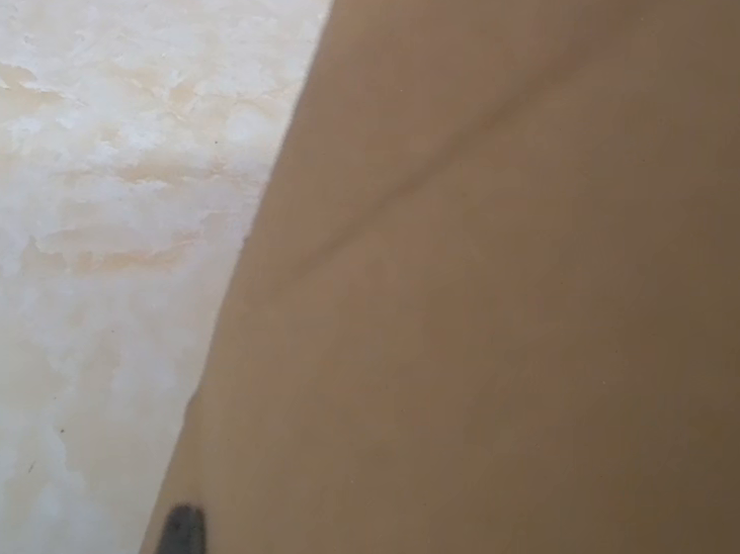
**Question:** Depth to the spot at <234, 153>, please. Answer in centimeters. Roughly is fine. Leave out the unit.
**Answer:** 35

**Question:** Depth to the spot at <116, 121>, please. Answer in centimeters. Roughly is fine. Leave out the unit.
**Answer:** 34

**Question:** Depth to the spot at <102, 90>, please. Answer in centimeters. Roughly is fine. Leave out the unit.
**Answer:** 35

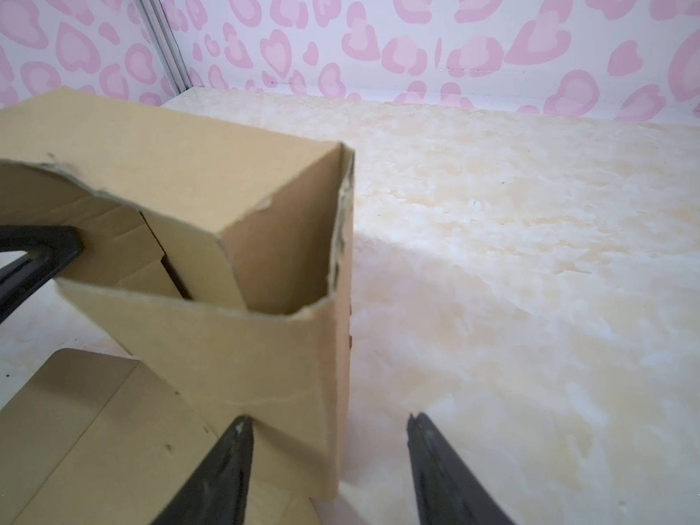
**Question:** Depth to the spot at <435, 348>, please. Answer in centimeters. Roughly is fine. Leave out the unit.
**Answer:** 22

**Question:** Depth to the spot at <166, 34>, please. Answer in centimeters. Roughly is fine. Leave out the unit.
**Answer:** 62

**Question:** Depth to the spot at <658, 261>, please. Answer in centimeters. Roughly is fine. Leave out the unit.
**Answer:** 26

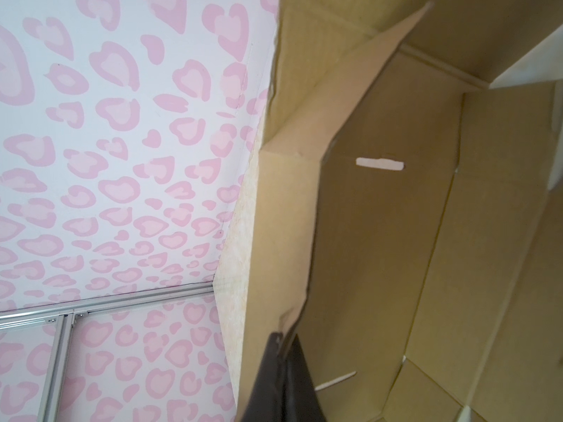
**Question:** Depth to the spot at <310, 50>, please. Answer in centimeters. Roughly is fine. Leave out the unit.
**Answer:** 10

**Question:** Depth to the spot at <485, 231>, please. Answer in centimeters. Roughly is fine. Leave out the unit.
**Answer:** 16

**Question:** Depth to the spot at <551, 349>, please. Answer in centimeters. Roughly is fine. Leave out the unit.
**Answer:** 13

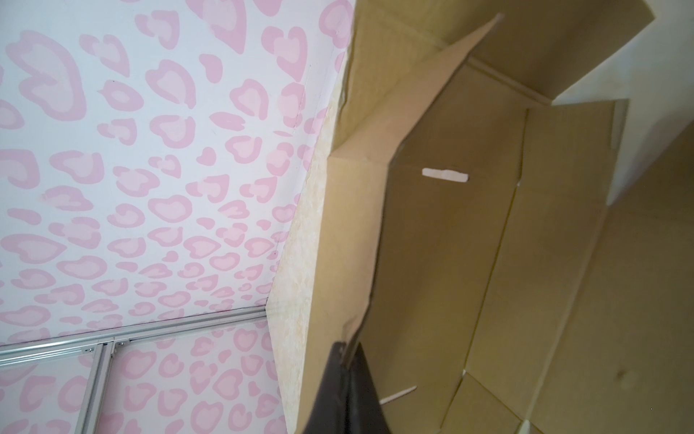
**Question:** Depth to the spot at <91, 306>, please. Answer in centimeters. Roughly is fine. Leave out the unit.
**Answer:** 57

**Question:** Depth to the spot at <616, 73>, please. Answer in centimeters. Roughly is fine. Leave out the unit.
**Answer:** 14

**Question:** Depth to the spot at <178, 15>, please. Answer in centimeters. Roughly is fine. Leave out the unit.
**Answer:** 32

